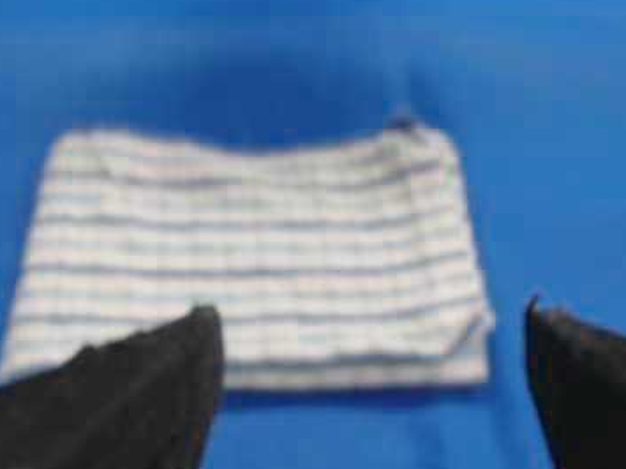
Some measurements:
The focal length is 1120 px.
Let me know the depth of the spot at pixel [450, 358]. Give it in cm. 41.6 cm
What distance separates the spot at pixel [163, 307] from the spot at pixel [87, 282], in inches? 1.3 in
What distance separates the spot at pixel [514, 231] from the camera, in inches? 18.7 in
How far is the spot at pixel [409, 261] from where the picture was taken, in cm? 45.6 cm
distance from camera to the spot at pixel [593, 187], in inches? 19.6 in
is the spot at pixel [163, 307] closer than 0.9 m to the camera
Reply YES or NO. YES
